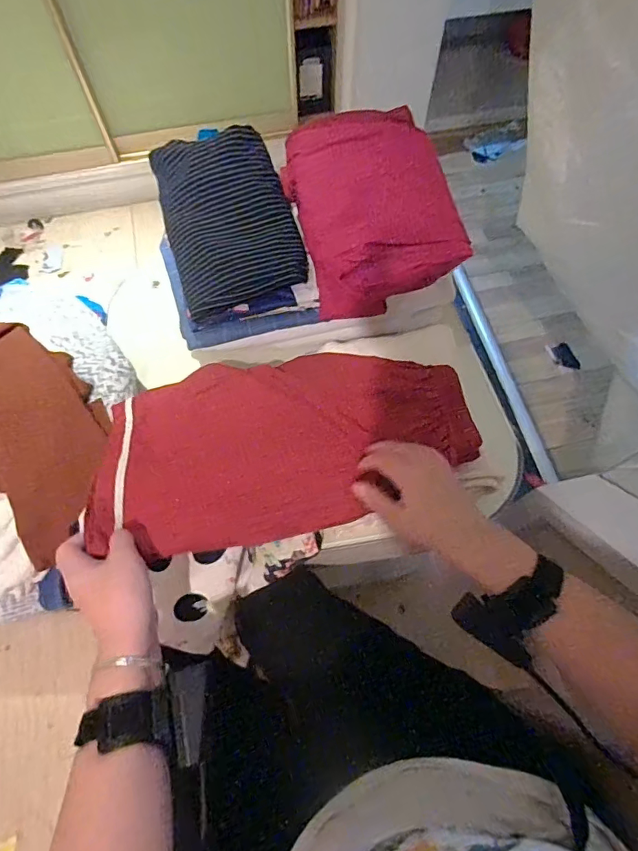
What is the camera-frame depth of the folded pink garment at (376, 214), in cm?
60.2
